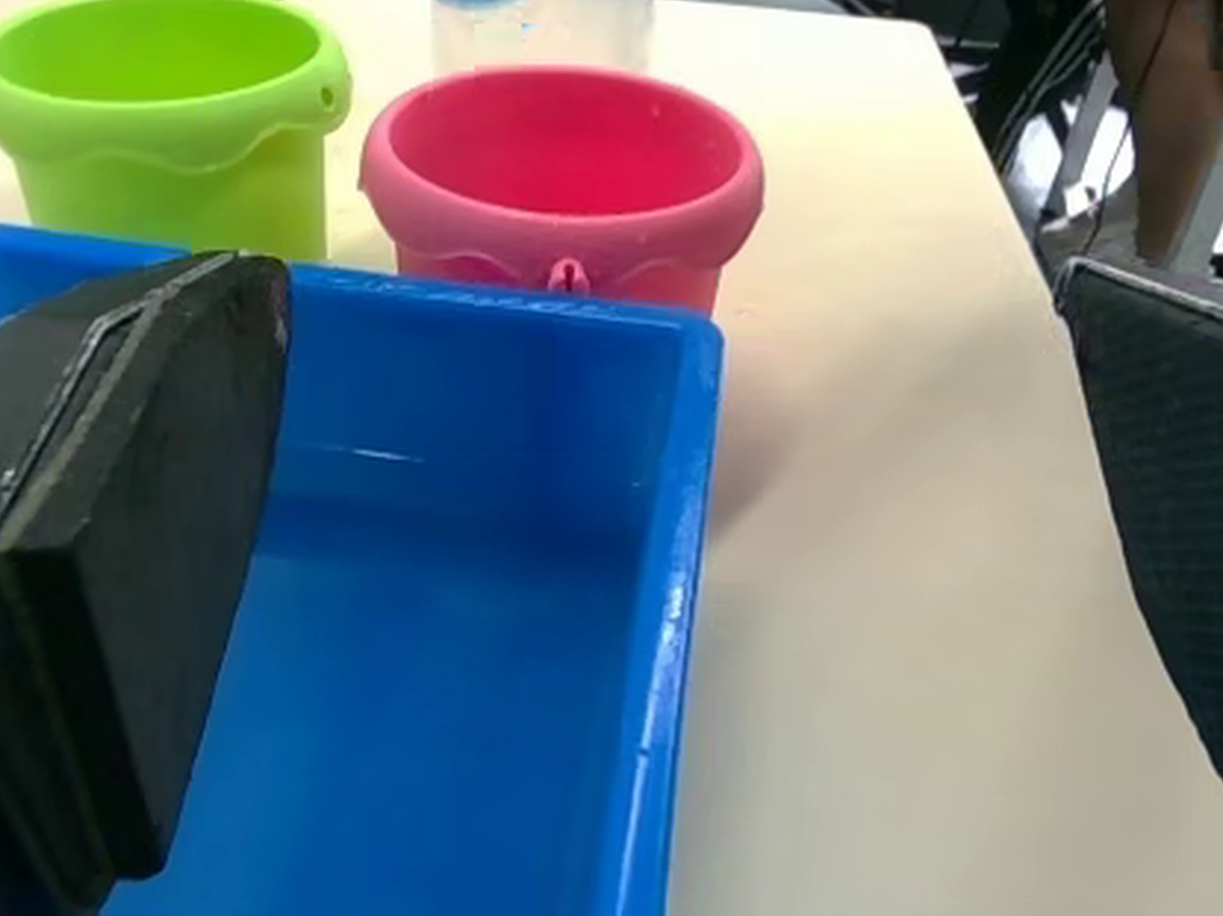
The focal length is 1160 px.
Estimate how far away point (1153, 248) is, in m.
1.323
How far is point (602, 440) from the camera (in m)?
0.283
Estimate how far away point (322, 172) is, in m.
0.372
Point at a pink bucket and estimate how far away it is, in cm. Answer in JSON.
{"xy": [534, 178], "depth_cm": 36.9}
